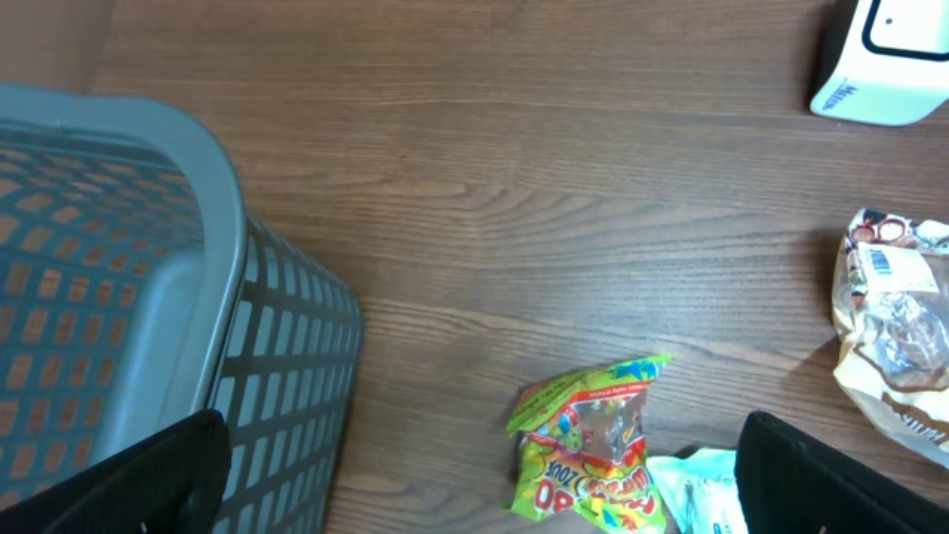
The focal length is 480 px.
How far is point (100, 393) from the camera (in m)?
0.438
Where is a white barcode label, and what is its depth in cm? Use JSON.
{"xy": [897, 272], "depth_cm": 35.7}
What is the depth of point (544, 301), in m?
0.447
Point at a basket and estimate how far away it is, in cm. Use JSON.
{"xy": [172, 313], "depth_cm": 47.3}
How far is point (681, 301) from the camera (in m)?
0.429
